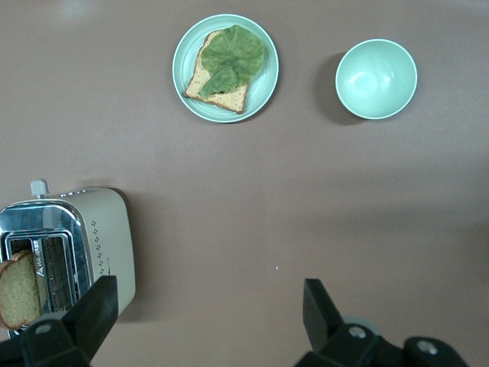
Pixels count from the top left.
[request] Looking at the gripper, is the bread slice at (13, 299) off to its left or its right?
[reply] left
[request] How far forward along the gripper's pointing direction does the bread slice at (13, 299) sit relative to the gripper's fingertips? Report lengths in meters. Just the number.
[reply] 0.287
